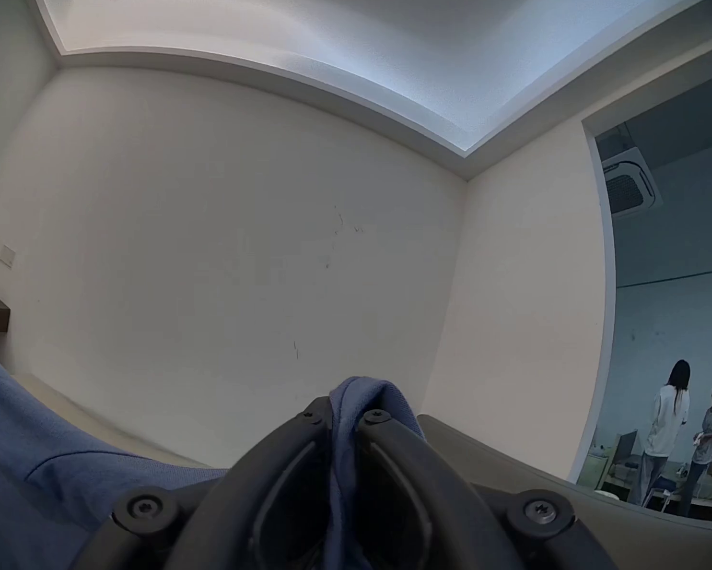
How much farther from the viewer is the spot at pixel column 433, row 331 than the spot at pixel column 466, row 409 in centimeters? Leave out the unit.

33.5

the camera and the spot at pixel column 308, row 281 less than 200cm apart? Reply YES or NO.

YES

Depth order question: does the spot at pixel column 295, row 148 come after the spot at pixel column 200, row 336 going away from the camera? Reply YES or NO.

YES

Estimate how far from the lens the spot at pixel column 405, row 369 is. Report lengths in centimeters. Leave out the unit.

126.6

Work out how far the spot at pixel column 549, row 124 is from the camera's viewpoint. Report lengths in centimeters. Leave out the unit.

91.9

